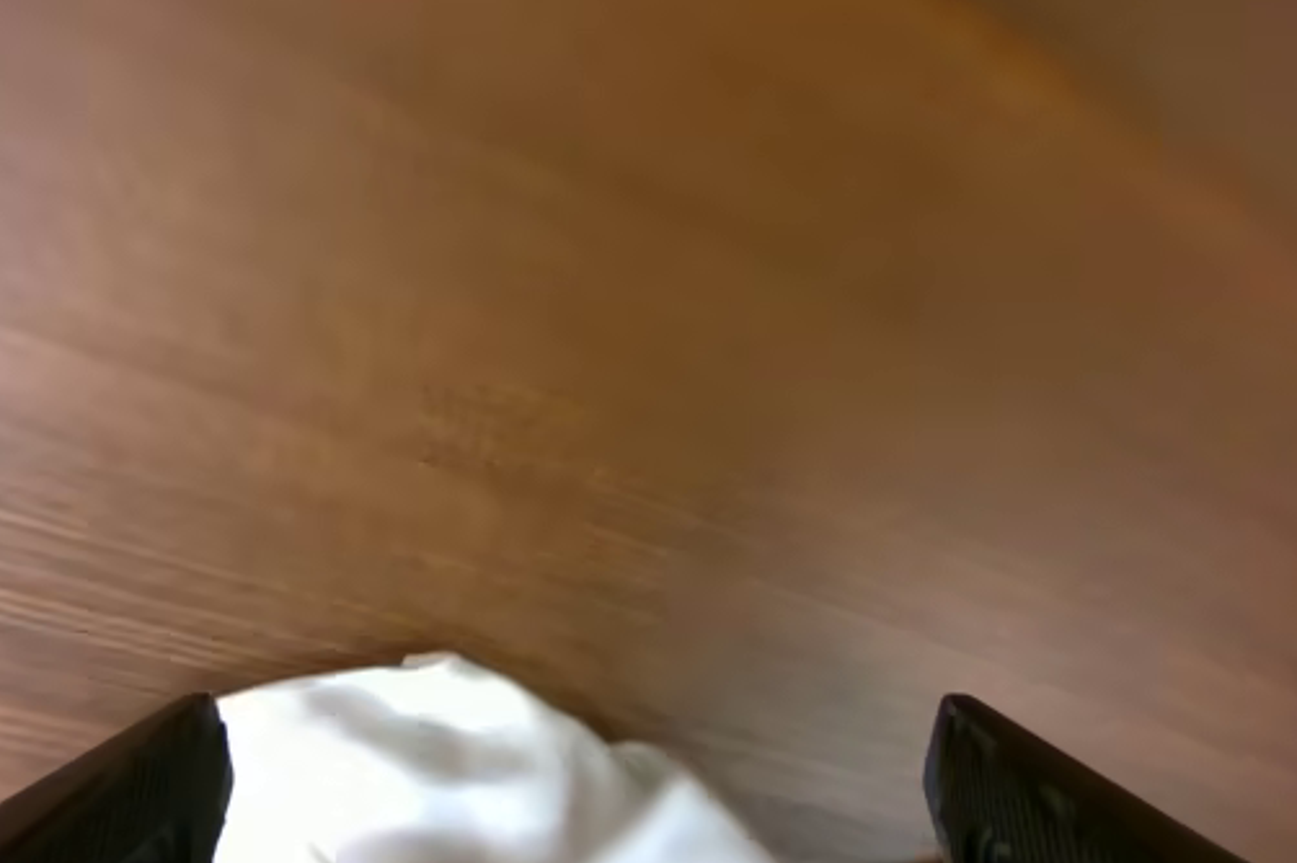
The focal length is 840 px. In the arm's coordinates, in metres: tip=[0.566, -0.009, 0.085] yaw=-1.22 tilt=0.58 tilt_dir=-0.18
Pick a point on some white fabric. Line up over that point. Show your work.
White fabric: at (425, 789)
Going straight down, the gripper lands at: (444, 607)
Offset right in the image: about -0.004 m
Offset up in the image: about -0.039 m
Image right, in the arm's axes = (cos(yaw), sin(yaw)) = (cos(-1.22), sin(-1.22)) = (0.344, -0.939)
Image up, in the arm's axes = (-sin(yaw), cos(yaw)) = (0.939, 0.344)
Move = offset right * image right + offset up * image up = -0.004 * (0.344, -0.939) + (-0.039) * (0.939, 0.344) = (-0.038, -0.010) m
Target = tip + move = (0.566, -0.009) + (-0.038, -0.010) = (0.528, -0.019) m
Length of the move = sqrt((-0.038)^2 + (-0.010)^2) = 0.039 m
Lined up before the move (within 0.02 m)? 0.039 >= 0.02, so no
